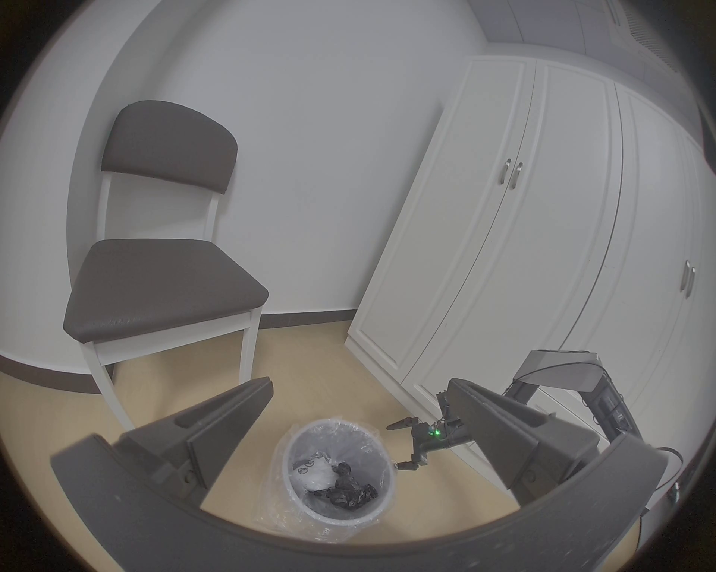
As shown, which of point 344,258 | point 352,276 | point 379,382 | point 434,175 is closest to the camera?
point 434,175

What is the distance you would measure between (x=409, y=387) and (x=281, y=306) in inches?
28.32

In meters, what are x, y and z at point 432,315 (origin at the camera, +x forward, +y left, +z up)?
(0.726, -0.292, -0.112)

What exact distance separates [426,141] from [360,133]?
0.513 meters

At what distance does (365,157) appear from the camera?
801mm

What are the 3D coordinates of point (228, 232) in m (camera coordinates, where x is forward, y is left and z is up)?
(0.608, 0.470, 0.197)

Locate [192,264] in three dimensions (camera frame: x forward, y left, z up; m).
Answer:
(0.350, 0.371, 0.049)

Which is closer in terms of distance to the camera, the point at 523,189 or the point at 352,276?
the point at 523,189

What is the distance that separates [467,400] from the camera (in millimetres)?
72

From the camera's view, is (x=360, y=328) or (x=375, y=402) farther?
(x=360, y=328)

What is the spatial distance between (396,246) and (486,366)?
60.8cm

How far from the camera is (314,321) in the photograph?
113.5 centimetres

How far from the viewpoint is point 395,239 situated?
85.7 centimetres

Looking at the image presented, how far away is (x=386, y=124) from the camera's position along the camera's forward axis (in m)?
0.755

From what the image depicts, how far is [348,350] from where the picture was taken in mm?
1042

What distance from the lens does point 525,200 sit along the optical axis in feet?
1.601

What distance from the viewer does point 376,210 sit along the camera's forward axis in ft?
3.329

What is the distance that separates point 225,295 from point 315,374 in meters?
0.604

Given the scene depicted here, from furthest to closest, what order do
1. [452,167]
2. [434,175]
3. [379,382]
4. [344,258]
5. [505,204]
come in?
1. [344,258]
2. [379,382]
3. [434,175]
4. [452,167]
5. [505,204]

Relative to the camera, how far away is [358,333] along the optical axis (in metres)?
0.995

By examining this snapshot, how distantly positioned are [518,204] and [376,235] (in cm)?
75.1

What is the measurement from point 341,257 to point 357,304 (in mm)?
417

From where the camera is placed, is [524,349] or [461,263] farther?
[461,263]
